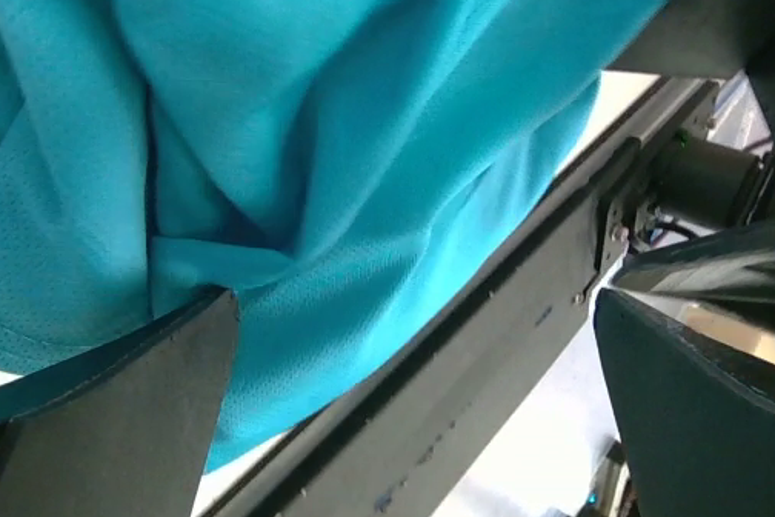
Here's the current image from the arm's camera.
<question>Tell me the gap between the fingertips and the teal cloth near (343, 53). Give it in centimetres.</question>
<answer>Around 6.1 cm to the teal cloth near (343, 53).</answer>
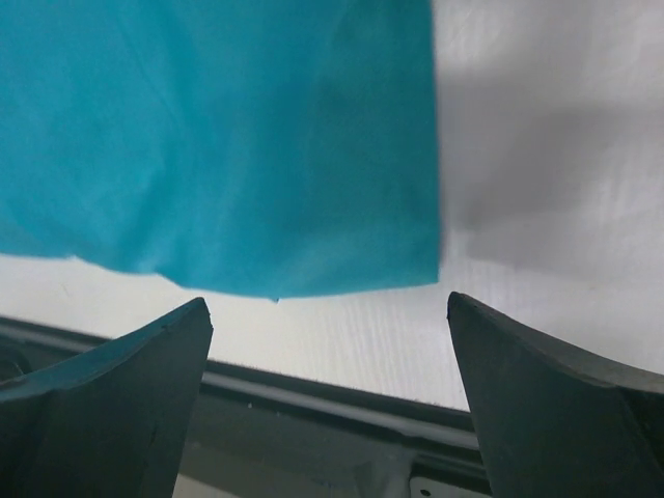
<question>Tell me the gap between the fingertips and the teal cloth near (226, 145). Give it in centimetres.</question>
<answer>Around 8.9 cm to the teal cloth near (226, 145).</answer>
